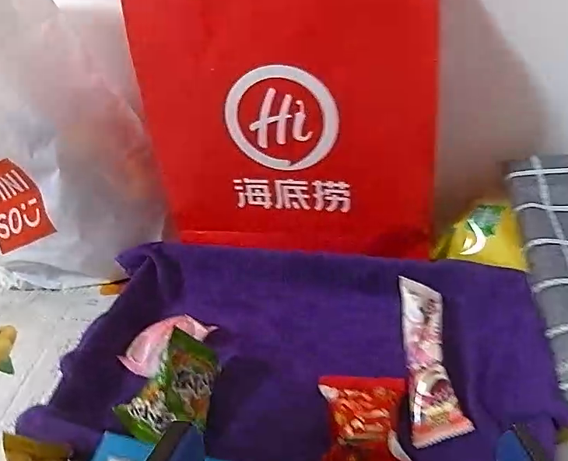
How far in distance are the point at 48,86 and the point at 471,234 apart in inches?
14.84

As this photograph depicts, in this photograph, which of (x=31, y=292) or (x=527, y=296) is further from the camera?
(x=31, y=292)

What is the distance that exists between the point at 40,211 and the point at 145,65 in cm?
16.6

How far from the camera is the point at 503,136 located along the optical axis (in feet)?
1.358

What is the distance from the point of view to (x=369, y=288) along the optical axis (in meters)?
0.387

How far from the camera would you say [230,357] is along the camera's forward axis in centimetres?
35.6

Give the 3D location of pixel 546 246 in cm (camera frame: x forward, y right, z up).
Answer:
(33.6, 20.4, -0.7)

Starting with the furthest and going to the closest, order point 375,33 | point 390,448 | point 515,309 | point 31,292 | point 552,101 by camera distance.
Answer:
point 31,292 → point 552,101 → point 515,309 → point 375,33 → point 390,448

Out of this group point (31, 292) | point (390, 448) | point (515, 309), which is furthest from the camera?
point (31, 292)

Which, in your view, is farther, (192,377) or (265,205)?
(265,205)

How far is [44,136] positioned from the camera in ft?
1.179

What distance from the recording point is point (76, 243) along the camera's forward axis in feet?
1.373

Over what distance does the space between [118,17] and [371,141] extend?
291 mm

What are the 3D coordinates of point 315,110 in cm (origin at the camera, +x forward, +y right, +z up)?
(33.5, 2.1, 8.6)

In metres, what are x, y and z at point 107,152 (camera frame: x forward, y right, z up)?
(0.407, -0.158, 0.073)

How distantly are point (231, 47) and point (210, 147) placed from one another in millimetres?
86

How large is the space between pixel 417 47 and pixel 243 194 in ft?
0.595

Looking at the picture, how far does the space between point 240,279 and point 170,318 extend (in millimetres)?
74

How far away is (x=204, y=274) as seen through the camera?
0.428 metres

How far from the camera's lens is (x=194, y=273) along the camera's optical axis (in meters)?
0.430

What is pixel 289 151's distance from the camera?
0.358 meters

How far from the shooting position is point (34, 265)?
448 millimetres
